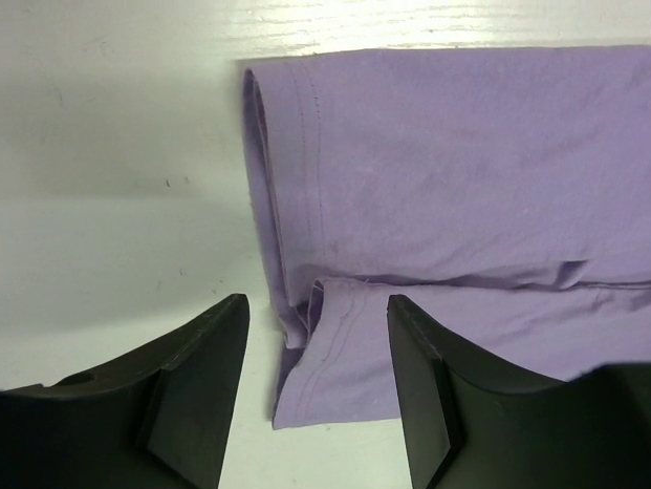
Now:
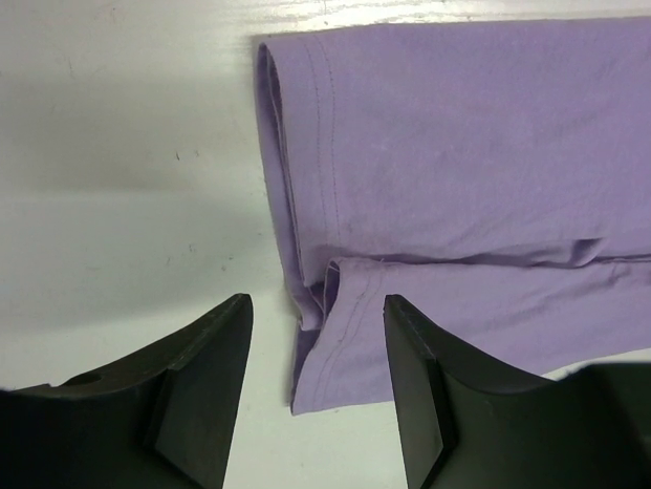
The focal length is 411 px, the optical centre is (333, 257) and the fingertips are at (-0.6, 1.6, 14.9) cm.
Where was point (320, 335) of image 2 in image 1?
[304, 353]
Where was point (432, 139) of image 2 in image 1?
[418, 162]
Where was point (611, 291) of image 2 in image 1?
[595, 316]
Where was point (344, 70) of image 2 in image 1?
[330, 96]
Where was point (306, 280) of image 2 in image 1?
[291, 300]
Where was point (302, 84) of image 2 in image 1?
[288, 109]
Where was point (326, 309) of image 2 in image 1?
[310, 327]
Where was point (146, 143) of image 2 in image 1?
[133, 161]
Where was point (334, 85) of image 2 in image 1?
[320, 110]
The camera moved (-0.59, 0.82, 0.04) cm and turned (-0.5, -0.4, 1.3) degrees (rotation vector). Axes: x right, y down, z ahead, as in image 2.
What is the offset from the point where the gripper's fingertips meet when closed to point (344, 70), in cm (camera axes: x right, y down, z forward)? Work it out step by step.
Same point in image 1: (330, 96)
Lens distortion: small
Without the rotation = (330, 96) rotated by (0.5, 0.4, -1.3) degrees = (329, 92)
Shift in y = 92 - 70 = 22 px
Pixels from centre = 92 - 257 = -165 px
Depth = (focal length * move down - pixels from centre * move ahead) / shift = (411 * 0.82 - (-165) * 0.04) / 22 = (337.02 - (-6.6)) / 22 = 343.62 / 22 = 15.6 cm
Right of the camera = (x - centre x) * depth / focal length = (344 - 333) * 15.6 / 411 = 0.4 cm
Down from the camera = (y - centre y) * depth / focal length = (70 - 257) * 15.6 / 411 = -7.1 cm
Offset = (right, down, depth) - fingertips = (0.4, -7.1, 15.6) - (-0.6, 1.6, 14.9) = (1.0, -8.7, 0.7) cm
Between the fingers? no
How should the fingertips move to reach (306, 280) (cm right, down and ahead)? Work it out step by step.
Same point in image 1: (291, 300)
Lens distortion: small
Without the rotation = (291, 300) rotated by (0.5, 0.4, -1.3) degrees = (295, 297)
Shift in y = 297 - 280 = 17 px
Pixels from centre = 297 - 257 = 40 px
Depth = (focal length * move down - pixels from centre * move ahead) / shift = (411 * 0.82 - 40 * 0.04) / 17 = (337.02 - 1.6) / 17 = 335.42 / 17 = 19.7 cm
Right of the camera = (x - centre x) * depth / focal length = (306 - 333) * 19.7 / 411 = -1.3 cm
Down from the camera = (y - centre y) * depth / focal length = (280 - 257) * 19.7 / 411 = 1.1 cm
Offset = (right, down, depth) - fingertips = (-1.3, 1.1, 19.7) - (-0.6, 1.6, 14.9) = (-0.7, -0.5, 4.8) cm
Between the fingers? no
